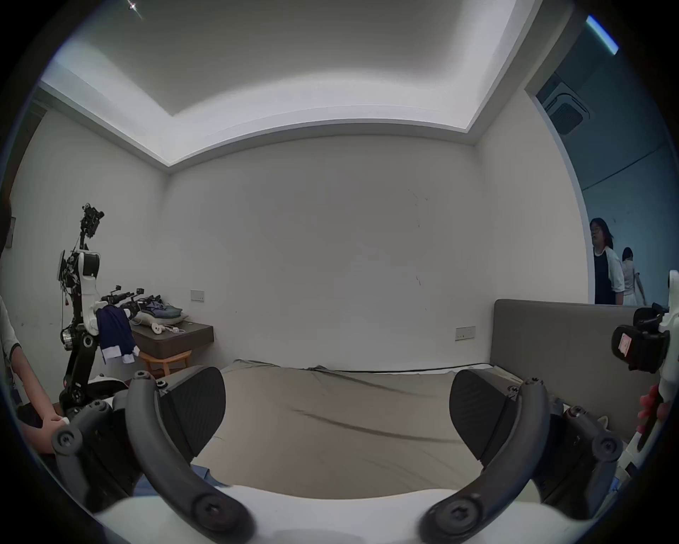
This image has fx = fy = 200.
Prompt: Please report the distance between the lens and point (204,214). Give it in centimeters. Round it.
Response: 155 cm

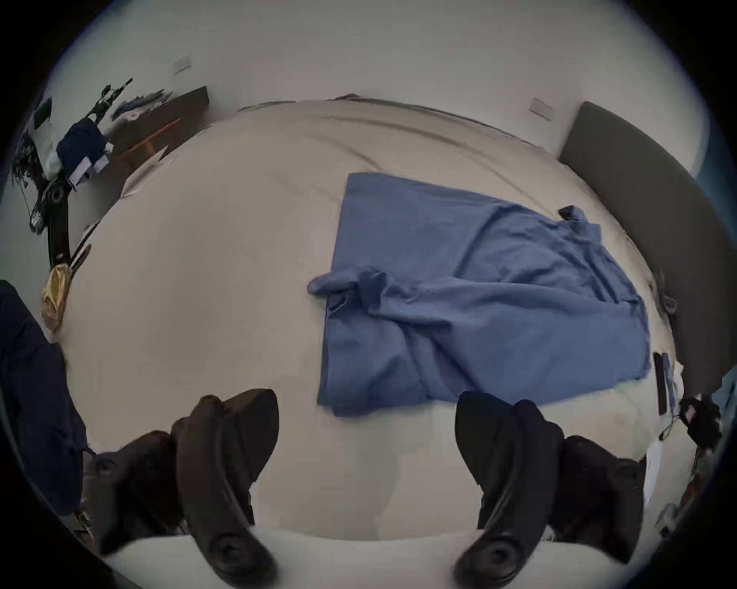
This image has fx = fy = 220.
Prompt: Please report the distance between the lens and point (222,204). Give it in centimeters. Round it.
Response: 28 cm

